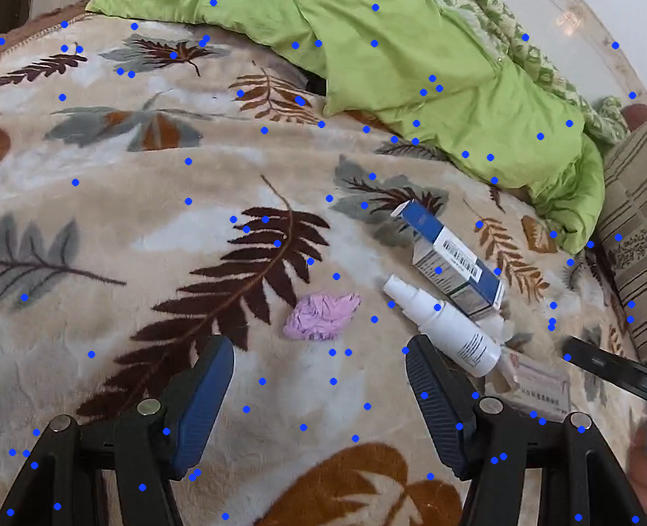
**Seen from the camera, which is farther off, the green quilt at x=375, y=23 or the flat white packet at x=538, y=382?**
the green quilt

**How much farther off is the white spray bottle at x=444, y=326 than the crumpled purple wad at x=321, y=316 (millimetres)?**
33 millimeters

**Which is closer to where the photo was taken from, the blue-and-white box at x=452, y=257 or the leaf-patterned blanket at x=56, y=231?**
the leaf-patterned blanket

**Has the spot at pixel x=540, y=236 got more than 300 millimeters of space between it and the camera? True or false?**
true

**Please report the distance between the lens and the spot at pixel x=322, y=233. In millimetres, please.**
237 millimeters

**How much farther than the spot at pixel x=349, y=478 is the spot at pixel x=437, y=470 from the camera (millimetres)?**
21 millimeters

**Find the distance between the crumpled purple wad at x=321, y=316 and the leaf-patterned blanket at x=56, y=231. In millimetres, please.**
159 millimeters

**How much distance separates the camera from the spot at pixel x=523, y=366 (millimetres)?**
229 millimeters

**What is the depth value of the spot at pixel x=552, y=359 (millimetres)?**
277 millimeters

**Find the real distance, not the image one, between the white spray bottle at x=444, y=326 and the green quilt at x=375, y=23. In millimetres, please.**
389 millimeters

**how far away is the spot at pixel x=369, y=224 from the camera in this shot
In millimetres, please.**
272 millimeters

